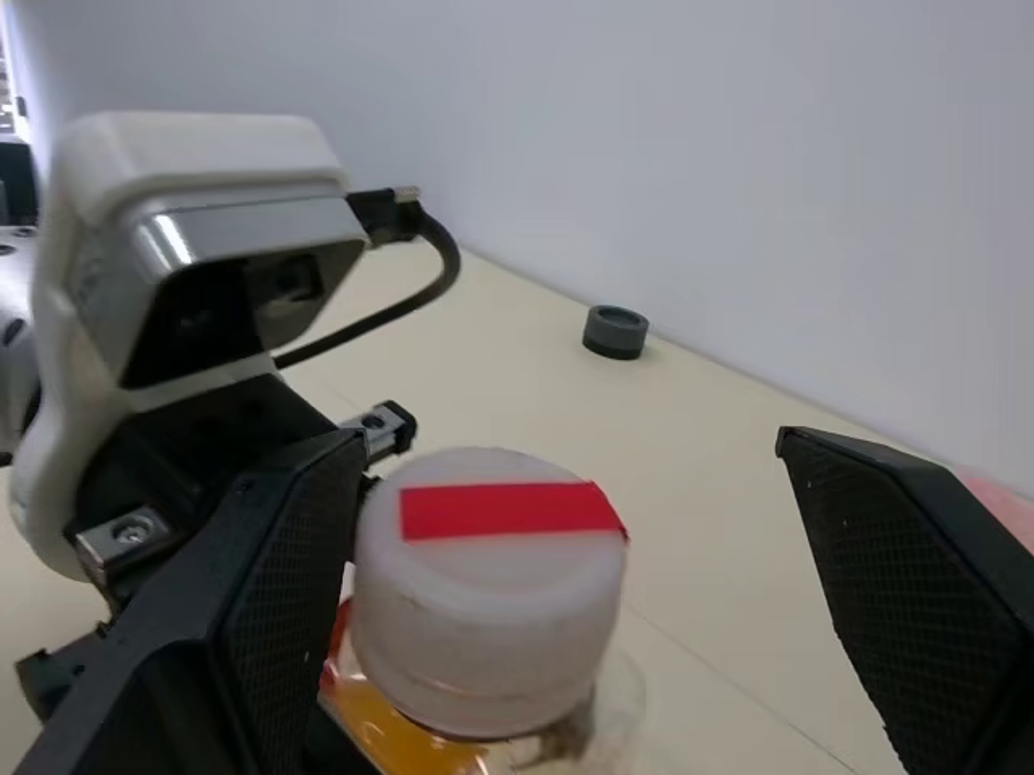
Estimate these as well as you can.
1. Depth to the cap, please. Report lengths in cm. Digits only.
8.7
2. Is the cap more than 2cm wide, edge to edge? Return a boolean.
true
